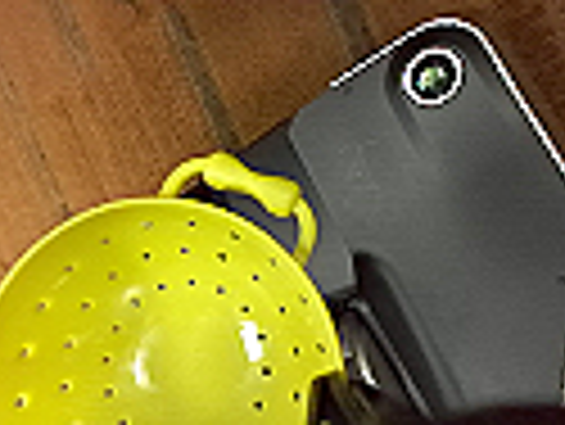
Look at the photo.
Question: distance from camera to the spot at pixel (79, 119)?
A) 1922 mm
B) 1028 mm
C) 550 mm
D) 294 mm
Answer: B) 1028 mm

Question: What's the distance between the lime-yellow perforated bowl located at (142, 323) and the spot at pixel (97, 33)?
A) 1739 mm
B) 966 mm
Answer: B) 966 mm

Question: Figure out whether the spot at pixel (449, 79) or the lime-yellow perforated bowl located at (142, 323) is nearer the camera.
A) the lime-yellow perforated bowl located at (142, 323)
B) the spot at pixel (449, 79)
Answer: A) the lime-yellow perforated bowl located at (142, 323)

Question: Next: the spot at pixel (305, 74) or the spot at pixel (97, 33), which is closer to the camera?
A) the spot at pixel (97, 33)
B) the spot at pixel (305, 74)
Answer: B) the spot at pixel (305, 74)

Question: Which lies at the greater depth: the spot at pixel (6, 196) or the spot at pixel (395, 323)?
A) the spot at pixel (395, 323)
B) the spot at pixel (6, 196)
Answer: B) the spot at pixel (6, 196)

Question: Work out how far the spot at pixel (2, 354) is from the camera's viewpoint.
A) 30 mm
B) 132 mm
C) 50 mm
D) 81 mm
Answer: B) 132 mm

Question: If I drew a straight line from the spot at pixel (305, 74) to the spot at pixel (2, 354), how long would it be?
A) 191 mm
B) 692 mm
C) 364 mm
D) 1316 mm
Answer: B) 692 mm

